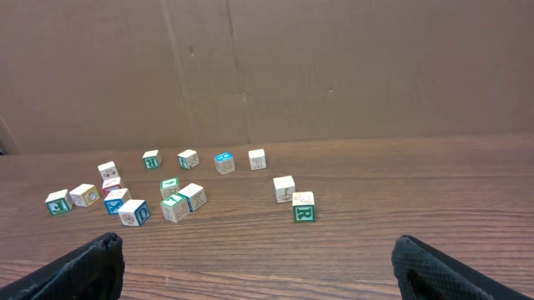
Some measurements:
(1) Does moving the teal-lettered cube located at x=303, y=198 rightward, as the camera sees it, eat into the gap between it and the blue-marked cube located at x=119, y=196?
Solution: No.
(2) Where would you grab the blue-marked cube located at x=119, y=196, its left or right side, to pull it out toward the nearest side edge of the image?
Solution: Left.
